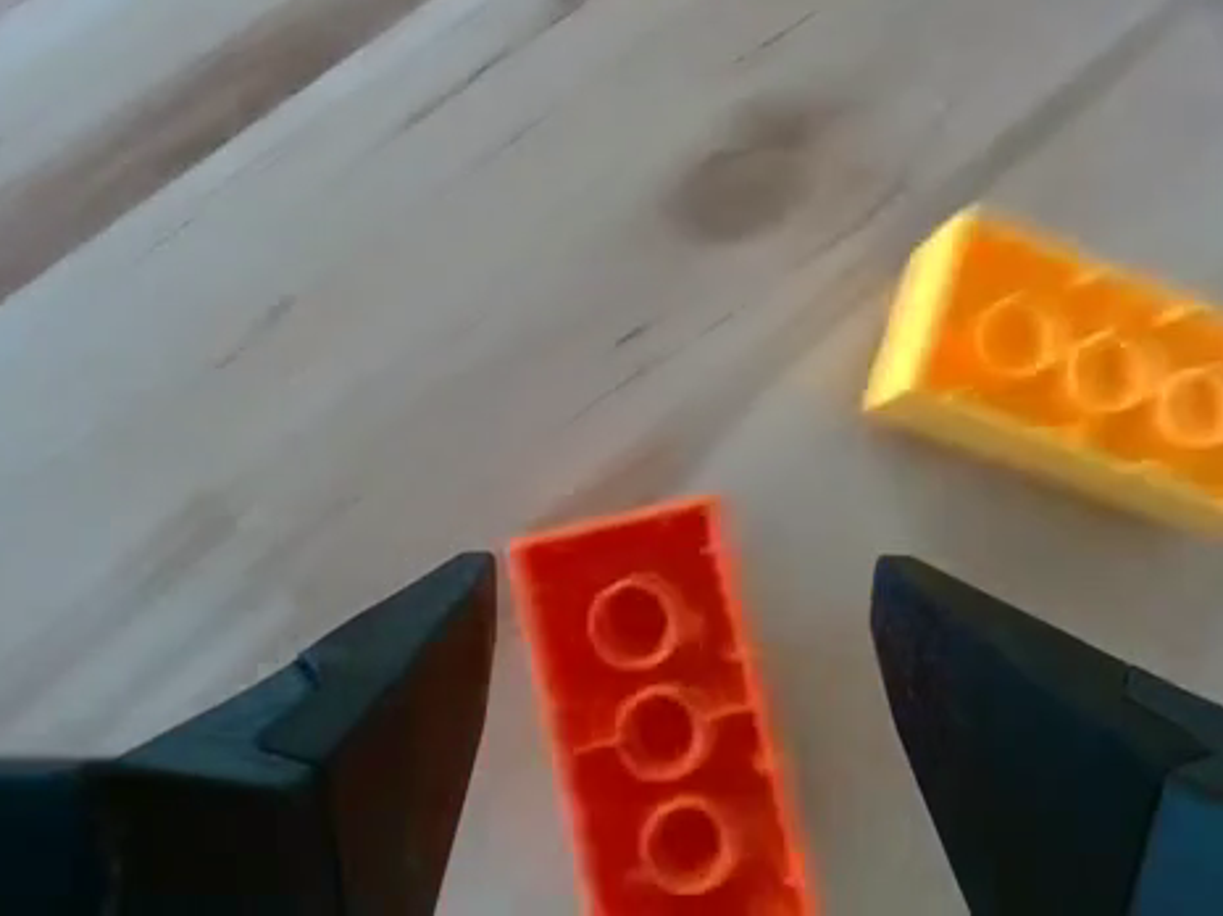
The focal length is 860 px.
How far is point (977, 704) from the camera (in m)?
0.08
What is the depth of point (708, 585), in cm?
12.7
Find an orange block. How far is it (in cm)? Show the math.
Pixel: (687, 846)
Endpoints: (556, 751), (760, 703)
Size in pixels = sqrt((760 - 556)^2 + (751 - 703)^2) = 210 px
Physical size: about 3.0 cm
Depth = focal length * physical size / size in pixels = 860 * 3.0 / 210 = 12.3 cm
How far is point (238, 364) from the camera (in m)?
0.15
